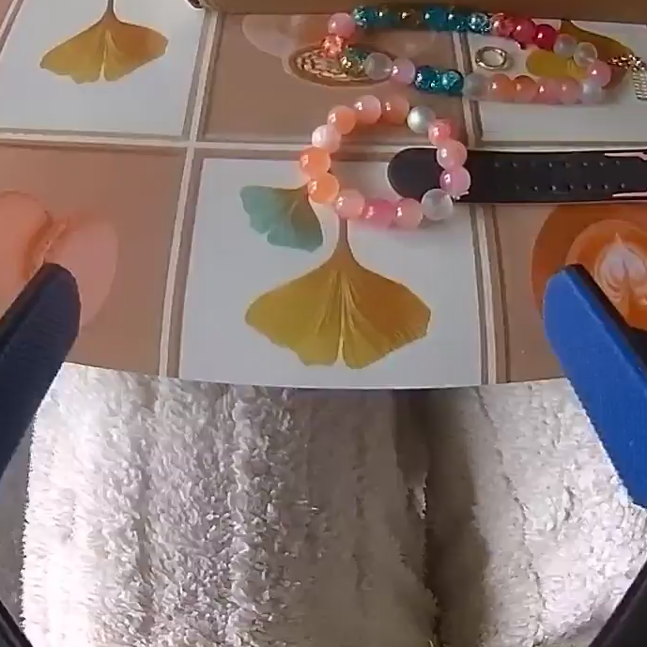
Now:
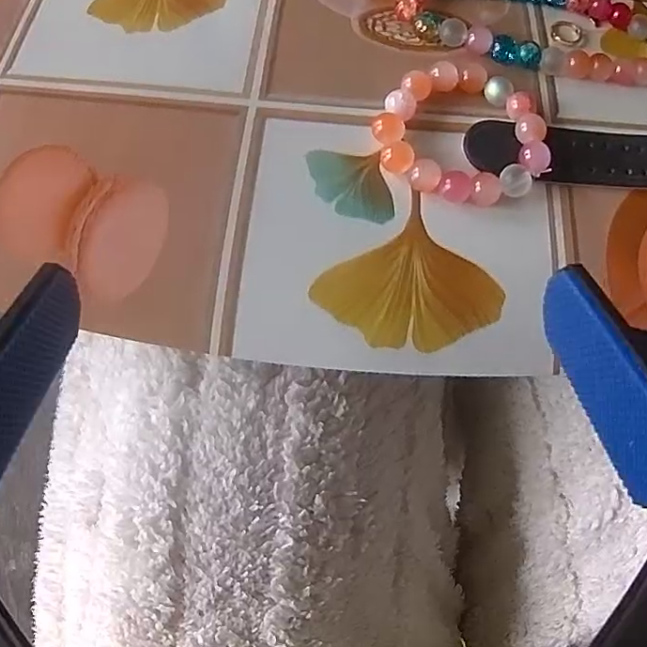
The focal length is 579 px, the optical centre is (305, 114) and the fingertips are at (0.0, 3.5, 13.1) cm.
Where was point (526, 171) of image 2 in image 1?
[446, 194]
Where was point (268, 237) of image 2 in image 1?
[207, 267]
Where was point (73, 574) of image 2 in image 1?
[55, 586]
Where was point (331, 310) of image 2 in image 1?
[267, 332]
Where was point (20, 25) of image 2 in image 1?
out of view
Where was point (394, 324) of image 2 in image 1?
[326, 343]
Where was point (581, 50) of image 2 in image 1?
[504, 73]
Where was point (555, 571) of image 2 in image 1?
[517, 571]
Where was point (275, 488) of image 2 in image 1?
[229, 498]
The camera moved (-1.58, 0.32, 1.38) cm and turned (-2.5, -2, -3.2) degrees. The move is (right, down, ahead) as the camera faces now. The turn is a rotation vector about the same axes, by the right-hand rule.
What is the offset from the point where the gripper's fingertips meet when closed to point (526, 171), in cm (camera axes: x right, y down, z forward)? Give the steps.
In image 1: (446, 194)
Lens distortion: too large to triangulate
Depth ≈ 16.1 cm
Right of the camera ≈ 6.5 cm
Down from the camera ≈ 1.7 cm
Offset = (right, down, depth) − fingertips = (6.5, 1.7, 16.1) − (0.0, 3.5, 13.1) = (6.5, -1.8, 3.0) cm
If I closed now, would that point be between the fingertips? no
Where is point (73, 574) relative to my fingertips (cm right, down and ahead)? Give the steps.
In image 1: (55, 586)
Lens distortion: too large to triangulate
Depth ≈ 13.2 cm
Right of the camera ≈ -7.5 cm
Down from the camera ≈ 14.9 cm
Offset = (right, down, depth) − fingertips = (-7.5, 14.9, 13.2) − (0.0, 3.5, 13.1) = (-7.5, 11.4, 0.1) cm
If I closed now, would that point be between the fingertips? no
